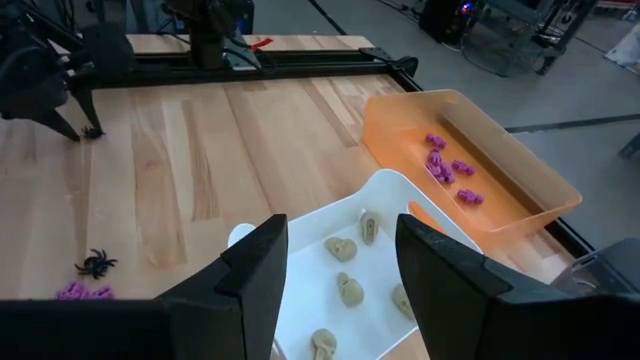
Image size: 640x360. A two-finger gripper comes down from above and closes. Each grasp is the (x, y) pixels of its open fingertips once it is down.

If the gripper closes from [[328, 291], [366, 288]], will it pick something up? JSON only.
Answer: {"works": true}

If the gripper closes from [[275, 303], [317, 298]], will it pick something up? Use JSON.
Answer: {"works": false, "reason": "misses"}

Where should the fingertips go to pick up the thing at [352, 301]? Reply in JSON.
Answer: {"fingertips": [[329, 314], [365, 271]]}

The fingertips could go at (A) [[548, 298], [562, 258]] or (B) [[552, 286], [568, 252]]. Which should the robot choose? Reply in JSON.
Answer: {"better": "A", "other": "finger_hits_object"}

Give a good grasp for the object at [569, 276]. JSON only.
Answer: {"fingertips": [[533, 267], [579, 295]]}

